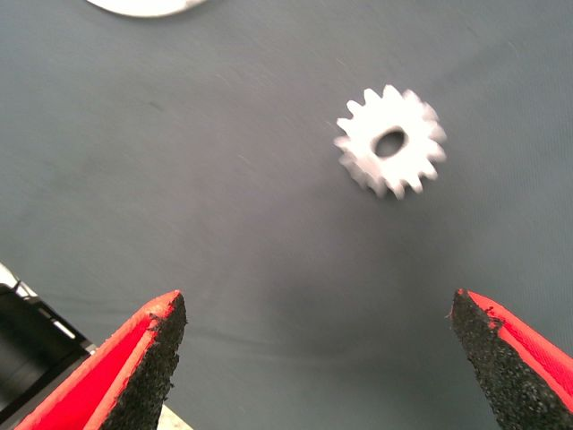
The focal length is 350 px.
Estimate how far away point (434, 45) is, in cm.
15.2
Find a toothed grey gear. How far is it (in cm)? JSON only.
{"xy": [387, 114], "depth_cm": 14.3}
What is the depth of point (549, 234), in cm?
16.3
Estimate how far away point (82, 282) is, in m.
0.212
